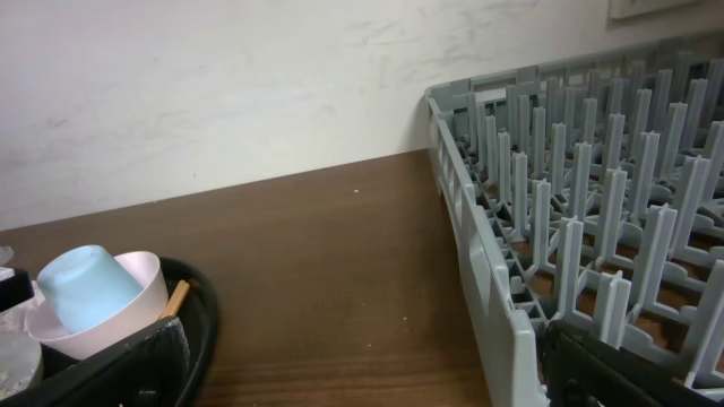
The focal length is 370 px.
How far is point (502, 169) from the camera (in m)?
0.403
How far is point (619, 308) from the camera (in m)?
0.205
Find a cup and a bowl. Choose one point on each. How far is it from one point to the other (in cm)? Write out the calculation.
Cup: at (88, 287), depth ≈ 32.7 cm
Bowl: at (82, 344), depth ≈ 31.7 cm
Offset across the image ≈ 4.7 cm
Depth offset = 32.7 - 31.7 = 1.0 cm
Straight-line distance = √(offset across the image² + depth offset²) = √(4.7² + 1.0²) = 4.8 cm
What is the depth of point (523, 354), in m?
0.172
